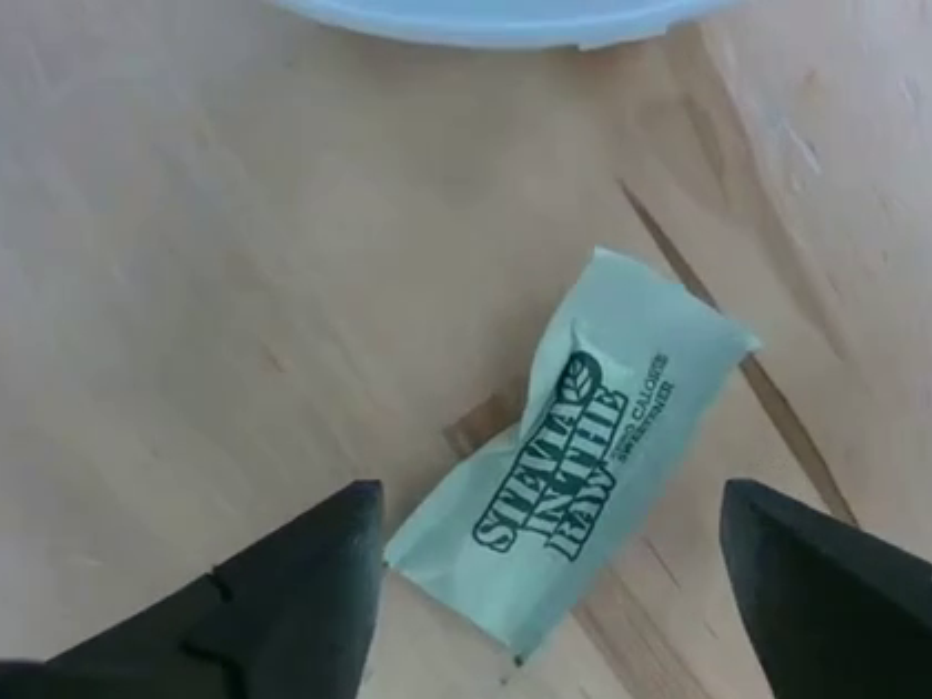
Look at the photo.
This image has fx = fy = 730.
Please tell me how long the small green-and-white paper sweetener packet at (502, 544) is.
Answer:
6.0 centimeters
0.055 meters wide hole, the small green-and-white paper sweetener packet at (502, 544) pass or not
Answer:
yes
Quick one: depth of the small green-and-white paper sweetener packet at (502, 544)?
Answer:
11.1 centimeters
